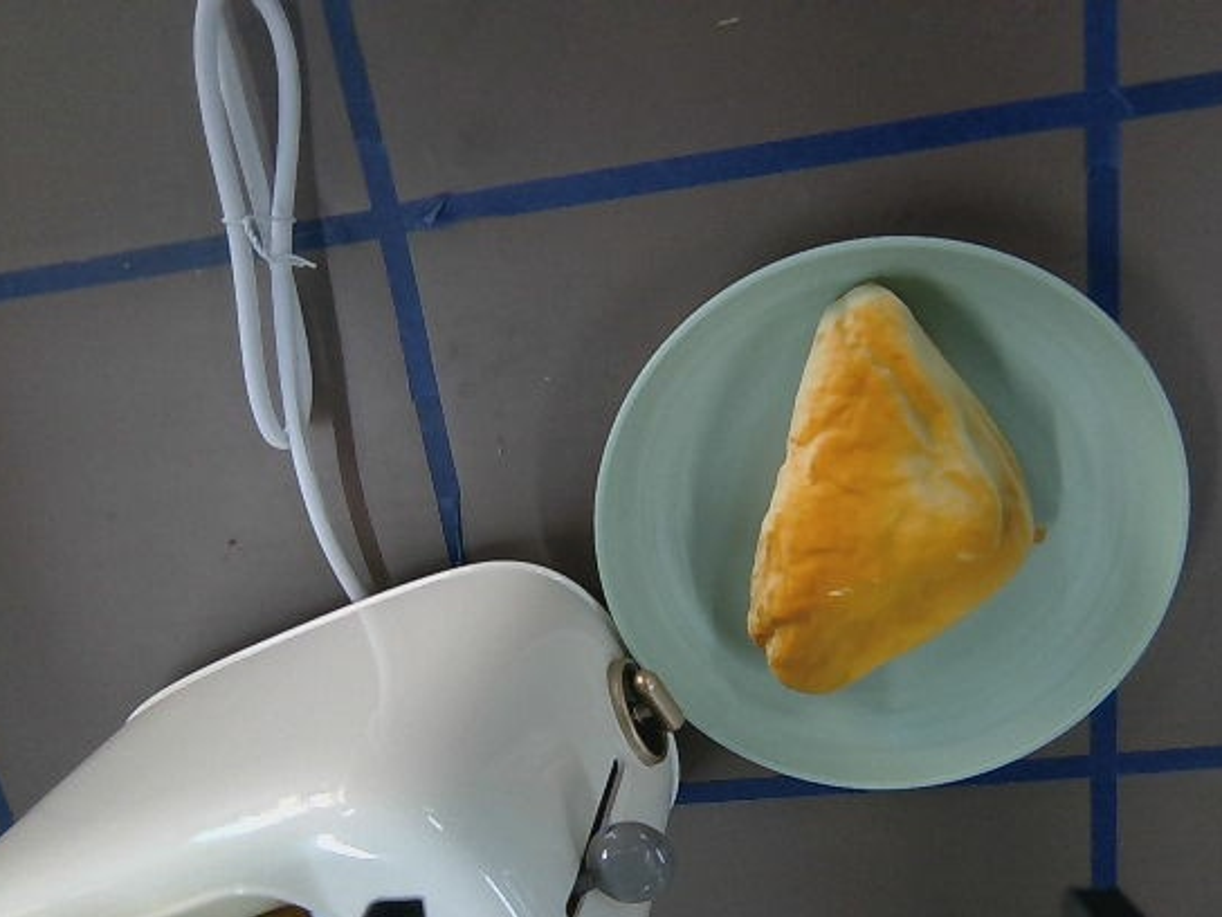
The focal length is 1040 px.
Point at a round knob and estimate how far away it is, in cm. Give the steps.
Location: (627, 855)
Endpoints: (585, 863), (672, 863)
Size in the image = 672 - 585 = 87 px
Actual size ~ 2.4 cm
Depth = focal length * actual size / size in the image = 1040 * 2.4 / 87 = 28.7 cm
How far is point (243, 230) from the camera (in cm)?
35.4
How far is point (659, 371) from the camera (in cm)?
34.7
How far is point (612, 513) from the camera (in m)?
0.37
